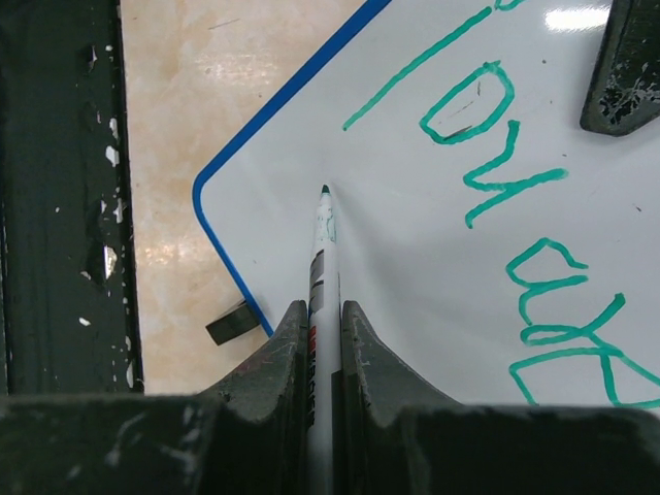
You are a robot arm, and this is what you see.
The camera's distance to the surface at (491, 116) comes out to 14 centimeters.
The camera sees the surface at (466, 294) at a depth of 17 centimeters.
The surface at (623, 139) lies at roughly 12 centimeters from the camera.
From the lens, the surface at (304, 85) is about 18 centimeters away.
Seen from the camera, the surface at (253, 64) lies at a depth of 28 centimeters.
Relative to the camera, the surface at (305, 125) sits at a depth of 18 centimeters.
